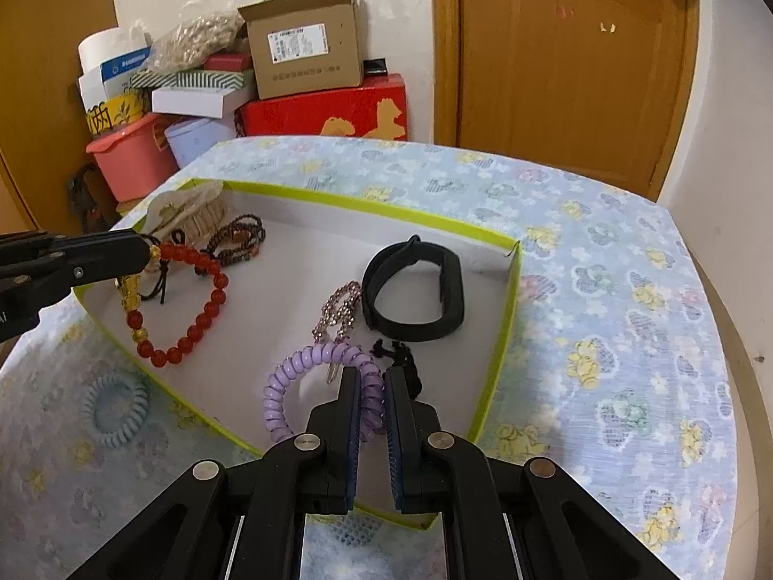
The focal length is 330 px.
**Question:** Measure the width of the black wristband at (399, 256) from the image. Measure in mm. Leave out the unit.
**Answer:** 53

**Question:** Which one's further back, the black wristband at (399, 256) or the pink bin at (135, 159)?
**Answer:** pink bin

